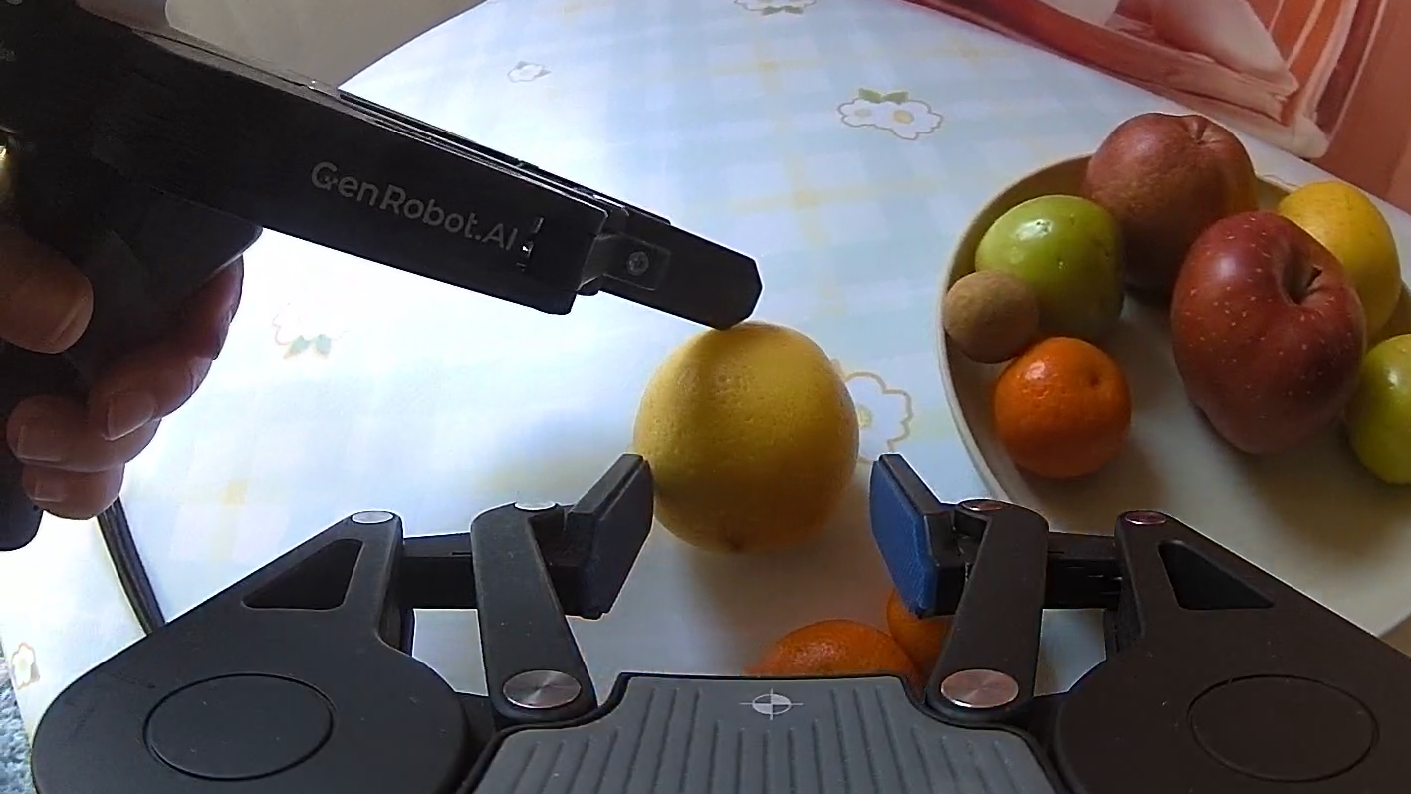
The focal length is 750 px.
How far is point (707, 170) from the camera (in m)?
0.31
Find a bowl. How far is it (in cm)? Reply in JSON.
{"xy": [1369, 547], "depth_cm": 16.1}
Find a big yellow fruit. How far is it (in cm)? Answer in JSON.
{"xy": [744, 434], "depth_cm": 14.1}
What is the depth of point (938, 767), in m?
0.05
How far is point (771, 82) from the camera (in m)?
0.35
